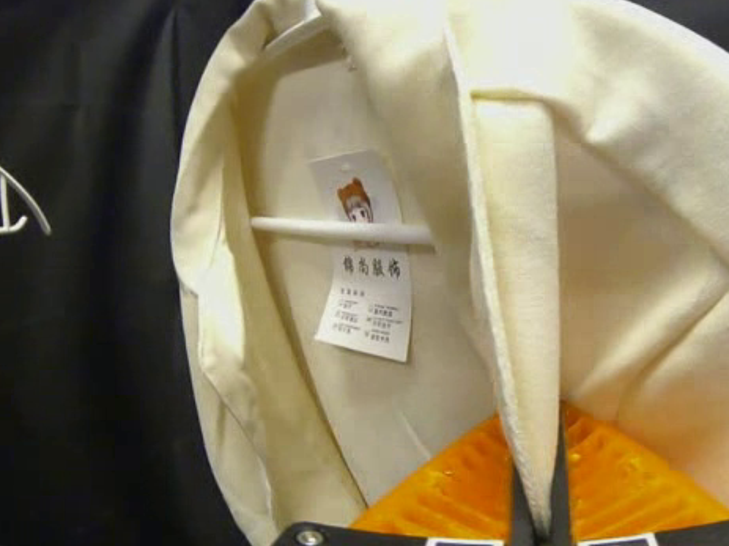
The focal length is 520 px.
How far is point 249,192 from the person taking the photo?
11.57 inches

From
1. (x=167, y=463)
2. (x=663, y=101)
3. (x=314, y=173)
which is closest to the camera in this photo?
(x=663, y=101)

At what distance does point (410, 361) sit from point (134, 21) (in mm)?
1216

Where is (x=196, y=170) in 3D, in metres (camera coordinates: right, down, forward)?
(-0.095, -0.057, 0.262)

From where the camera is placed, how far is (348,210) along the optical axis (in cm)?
23.2

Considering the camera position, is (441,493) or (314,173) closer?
(441,493)

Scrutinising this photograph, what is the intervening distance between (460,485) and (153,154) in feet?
3.77

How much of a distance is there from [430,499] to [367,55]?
0.14 meters

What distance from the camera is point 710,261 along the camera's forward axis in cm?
10.9

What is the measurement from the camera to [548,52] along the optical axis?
0.385ft

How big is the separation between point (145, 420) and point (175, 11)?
1.12 meters

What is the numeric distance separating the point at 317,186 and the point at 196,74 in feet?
3.44

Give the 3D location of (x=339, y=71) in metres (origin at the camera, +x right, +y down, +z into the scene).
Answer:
(-0.016, -0.106, 0.223)

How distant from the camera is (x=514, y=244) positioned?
4.81 inches

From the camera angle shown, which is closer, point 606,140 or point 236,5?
point 606,140

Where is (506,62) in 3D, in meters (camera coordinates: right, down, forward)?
(0.037, -0.065, 0.121)

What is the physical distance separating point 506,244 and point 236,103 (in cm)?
20.8

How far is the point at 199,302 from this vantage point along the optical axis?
0.25 m

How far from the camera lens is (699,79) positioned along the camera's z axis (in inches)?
3.76

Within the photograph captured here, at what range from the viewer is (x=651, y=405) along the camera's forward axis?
0.428 feet

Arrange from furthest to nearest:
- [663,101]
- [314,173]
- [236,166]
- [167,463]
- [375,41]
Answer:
[167,463] → [236,166] → [314,173] → [375,41] → [663,101]

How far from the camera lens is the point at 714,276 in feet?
0.36

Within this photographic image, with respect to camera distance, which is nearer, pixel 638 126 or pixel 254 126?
pixel 638 126
